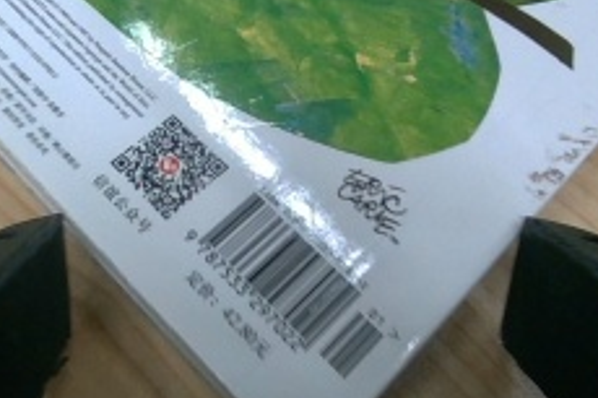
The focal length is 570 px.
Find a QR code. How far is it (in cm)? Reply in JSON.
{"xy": [167, 165], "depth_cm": 10.1}
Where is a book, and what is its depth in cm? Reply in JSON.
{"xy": [295, 92], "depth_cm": 10.8}
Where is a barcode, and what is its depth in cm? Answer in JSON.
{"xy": [305, 290], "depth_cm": 9.2}
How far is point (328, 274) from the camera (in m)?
0.09
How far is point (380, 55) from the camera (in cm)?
11.1
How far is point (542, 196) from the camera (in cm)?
10.0
